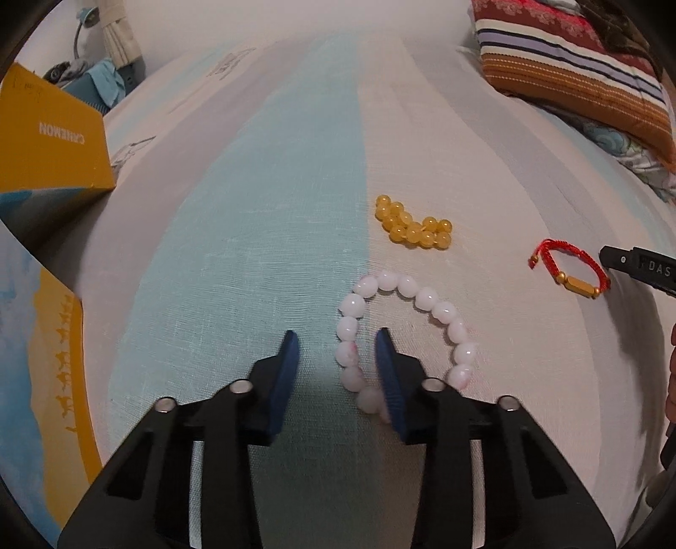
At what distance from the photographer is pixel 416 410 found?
2.73 inches

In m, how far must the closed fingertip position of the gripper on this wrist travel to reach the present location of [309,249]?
0.056

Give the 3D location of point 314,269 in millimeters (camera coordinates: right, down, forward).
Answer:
(-12, -5, 141)

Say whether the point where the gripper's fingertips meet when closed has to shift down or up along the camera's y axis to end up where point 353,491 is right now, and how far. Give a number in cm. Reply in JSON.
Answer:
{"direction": "down", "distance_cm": 5.4}

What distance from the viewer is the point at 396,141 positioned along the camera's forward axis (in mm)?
226

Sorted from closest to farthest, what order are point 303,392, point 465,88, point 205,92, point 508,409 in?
point 508,409 → point 303,392 → point 465,88 → point 205,92

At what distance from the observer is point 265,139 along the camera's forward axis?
23.6cm

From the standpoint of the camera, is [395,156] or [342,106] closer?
[395,156]

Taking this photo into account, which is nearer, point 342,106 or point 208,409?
point 208,409

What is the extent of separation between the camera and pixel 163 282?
5.50 inches

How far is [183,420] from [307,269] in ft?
0.324

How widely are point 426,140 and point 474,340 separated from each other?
0.209 meters

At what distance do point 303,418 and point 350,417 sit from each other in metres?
0.020

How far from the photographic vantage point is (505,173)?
19.9cm

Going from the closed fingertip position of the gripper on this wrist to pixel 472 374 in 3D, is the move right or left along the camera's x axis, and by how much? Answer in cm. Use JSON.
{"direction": "right", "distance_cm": 6.3}

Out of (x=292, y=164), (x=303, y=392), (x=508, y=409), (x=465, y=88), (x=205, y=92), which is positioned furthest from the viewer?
(x=205, y=92)

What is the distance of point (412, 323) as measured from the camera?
0.121 meters

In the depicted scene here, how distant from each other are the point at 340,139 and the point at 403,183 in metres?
0.091

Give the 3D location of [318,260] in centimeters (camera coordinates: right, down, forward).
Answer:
(-1.0, -1.0, 14.4)

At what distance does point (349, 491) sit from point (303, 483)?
0.064 ft

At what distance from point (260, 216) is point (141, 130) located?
455mm

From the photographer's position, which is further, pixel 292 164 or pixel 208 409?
pixel 292 164

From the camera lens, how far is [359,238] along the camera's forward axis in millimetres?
153

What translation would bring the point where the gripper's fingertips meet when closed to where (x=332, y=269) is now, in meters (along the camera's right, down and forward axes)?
(-0.002, -0.039, 0.010)

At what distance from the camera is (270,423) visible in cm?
6.6

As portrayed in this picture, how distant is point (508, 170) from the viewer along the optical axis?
20.3 centimetres

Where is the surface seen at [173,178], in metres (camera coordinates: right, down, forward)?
(-0.163, -0.100, 0.210)
